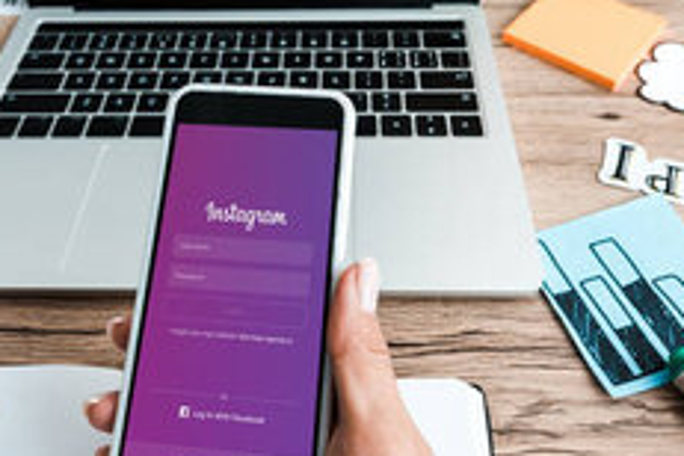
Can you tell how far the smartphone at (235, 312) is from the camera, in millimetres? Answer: 297 millimetres.
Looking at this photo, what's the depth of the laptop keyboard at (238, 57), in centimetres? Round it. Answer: 42 centimetres.
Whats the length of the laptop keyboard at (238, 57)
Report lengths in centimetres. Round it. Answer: 23 centimetres.
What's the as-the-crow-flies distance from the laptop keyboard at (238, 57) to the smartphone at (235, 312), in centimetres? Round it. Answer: 16 centimetres.
